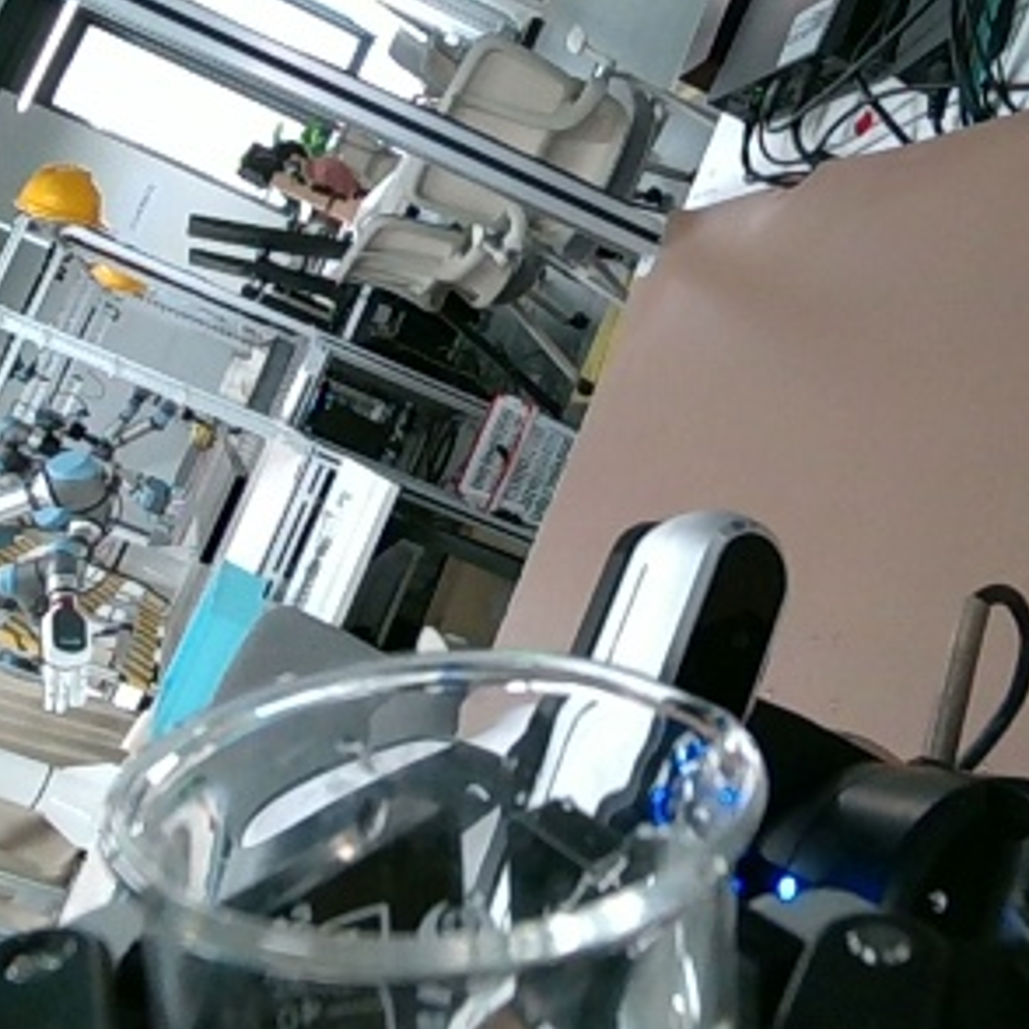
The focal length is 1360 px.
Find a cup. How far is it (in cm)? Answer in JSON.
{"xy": [432, 880], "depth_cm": 14.0}
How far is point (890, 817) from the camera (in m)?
0.284
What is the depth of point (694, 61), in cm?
134.2
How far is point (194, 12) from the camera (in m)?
1.263
